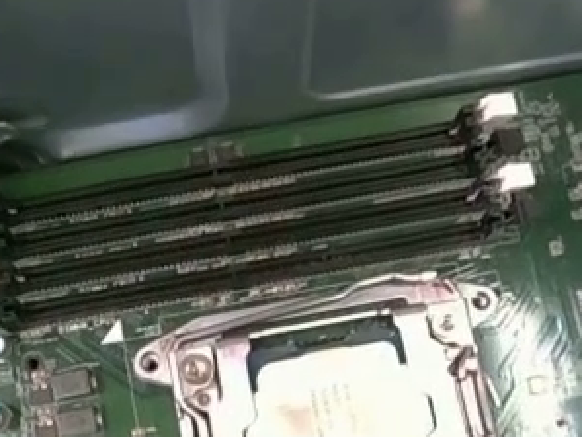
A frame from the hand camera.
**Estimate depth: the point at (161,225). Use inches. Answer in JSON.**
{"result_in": 8.6}

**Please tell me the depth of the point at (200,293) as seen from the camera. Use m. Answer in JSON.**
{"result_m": 0.216}

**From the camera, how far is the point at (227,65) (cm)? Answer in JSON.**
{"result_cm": 20.1}

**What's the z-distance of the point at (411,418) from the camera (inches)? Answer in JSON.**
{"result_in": 8.0}

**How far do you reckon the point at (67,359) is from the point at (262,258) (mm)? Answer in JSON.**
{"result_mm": 61}

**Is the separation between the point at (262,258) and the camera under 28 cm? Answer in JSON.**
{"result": true}

